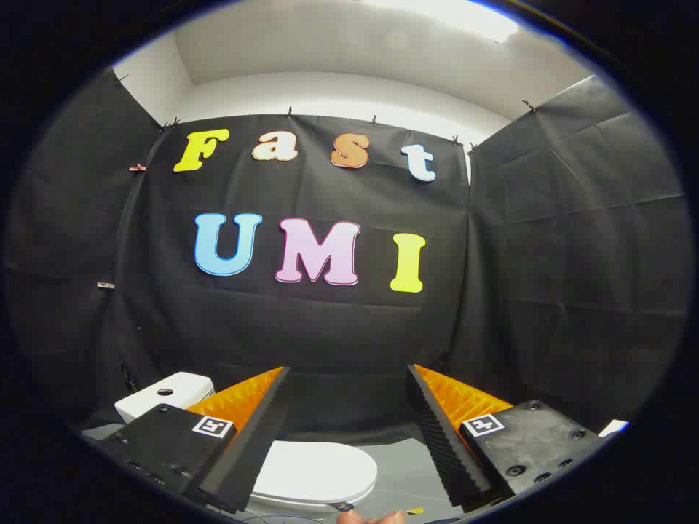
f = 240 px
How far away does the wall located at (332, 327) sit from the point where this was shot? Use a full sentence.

Measured from the camera, the wall located at (332, 327) is 992 mm away.

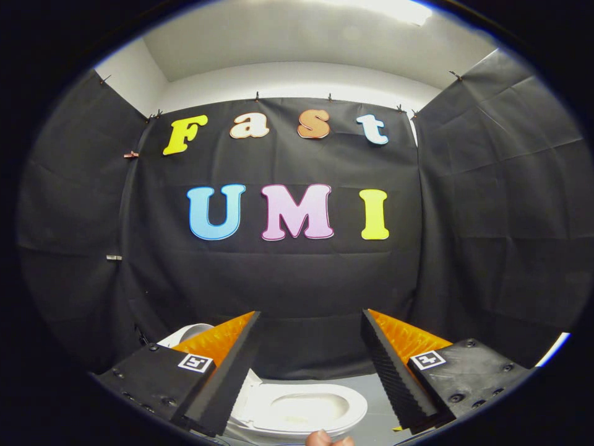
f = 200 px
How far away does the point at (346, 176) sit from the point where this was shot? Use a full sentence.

Measured from the camera, the point at (346, 176) is 1083 mm away.

